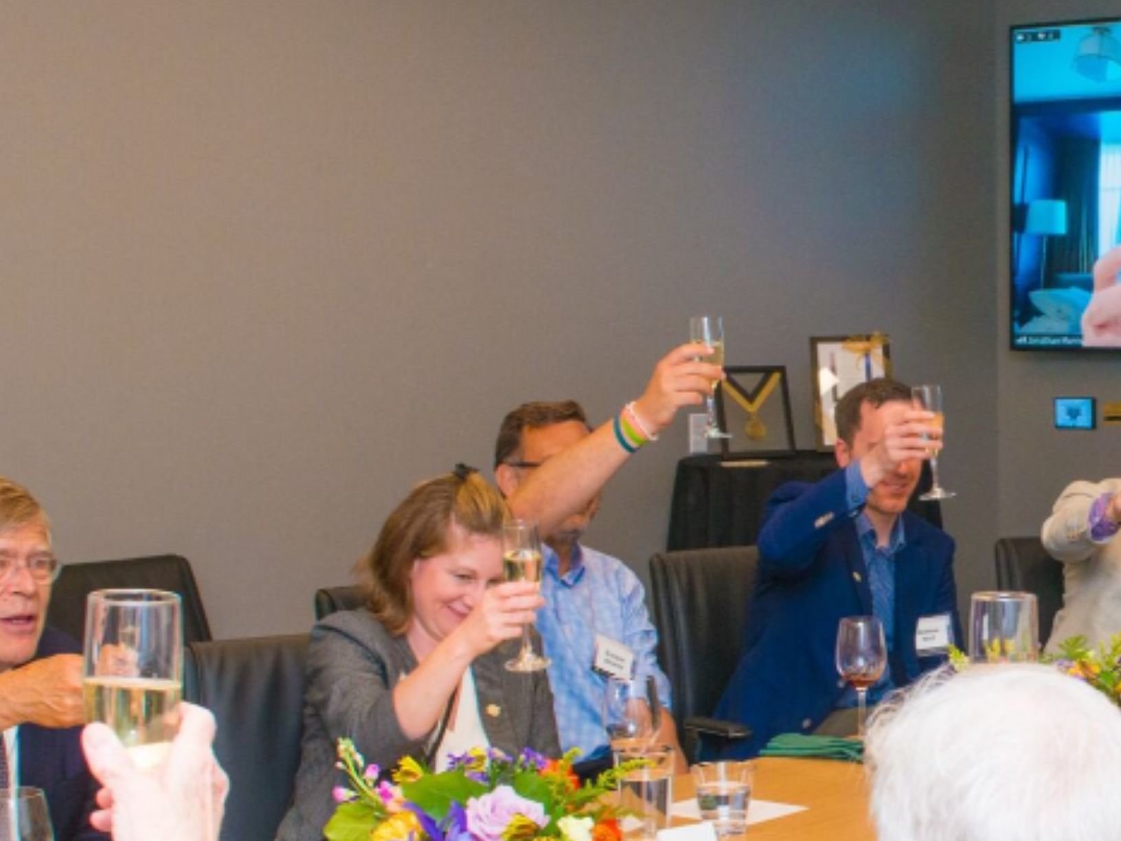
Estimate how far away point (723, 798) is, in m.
3.56
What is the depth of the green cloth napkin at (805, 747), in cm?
421.5
